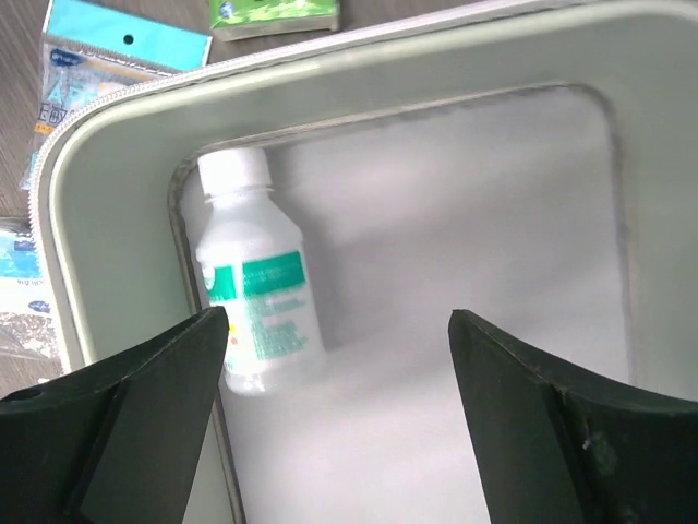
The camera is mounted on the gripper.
[INFO] the white bottle at (257, 282) z distance from camera: 171 millimeters
[INFO] pixel (653, 217) z distance from camera: 180 millimeters
[INFO] pixel (452, 170) z distance from camera: 193 millimeters
[INFO] pixel (360, 462) z distance from camera: 223 millimeters
[INFO] pixel (68, 51) z distance from camera: 206 millimeters
[INFO] pixel (421, 175) z distance from camera: 195 millimeters
